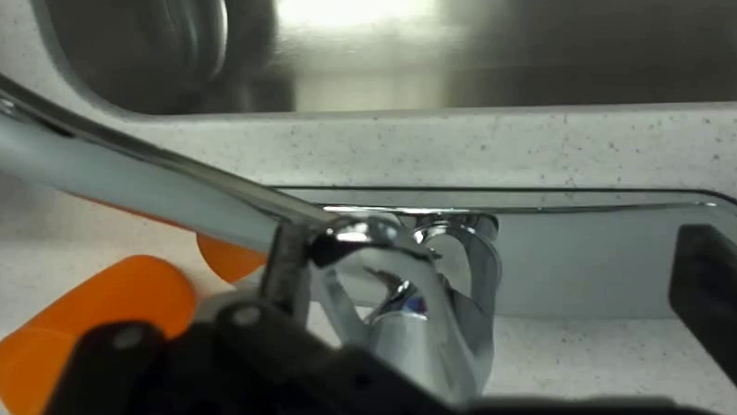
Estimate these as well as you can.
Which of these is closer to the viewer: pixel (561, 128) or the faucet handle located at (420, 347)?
The faucet handle located at (420, 347)
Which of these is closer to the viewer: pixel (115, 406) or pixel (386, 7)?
Pixel (115, 406)
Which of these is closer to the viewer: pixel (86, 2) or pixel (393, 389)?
Pixel (393, 389)
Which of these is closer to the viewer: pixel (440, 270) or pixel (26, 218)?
Pixel (440, 270)
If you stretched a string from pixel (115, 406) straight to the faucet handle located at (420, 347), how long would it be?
About 0.141 metres
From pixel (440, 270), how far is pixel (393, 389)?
About 0.194 metres
